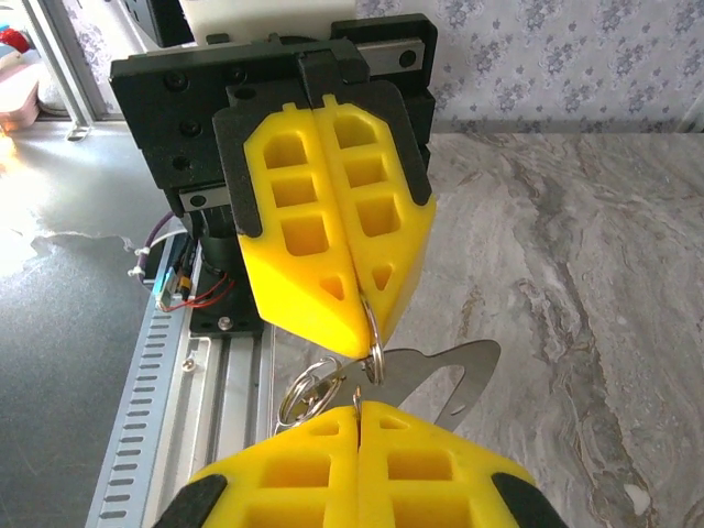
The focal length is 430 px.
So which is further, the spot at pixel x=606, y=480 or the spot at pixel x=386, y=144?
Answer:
the spot at pixel x=606, y=480
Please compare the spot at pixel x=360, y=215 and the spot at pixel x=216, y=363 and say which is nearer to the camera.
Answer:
the spot at pixel x=360, y=215
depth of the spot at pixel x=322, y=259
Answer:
0.102 m
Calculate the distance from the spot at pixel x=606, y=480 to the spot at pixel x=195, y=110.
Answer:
0.400 m
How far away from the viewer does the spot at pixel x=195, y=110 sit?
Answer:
0.129 m
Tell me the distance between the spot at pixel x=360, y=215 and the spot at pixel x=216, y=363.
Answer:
0.334 m
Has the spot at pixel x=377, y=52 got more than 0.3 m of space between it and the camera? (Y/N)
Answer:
N
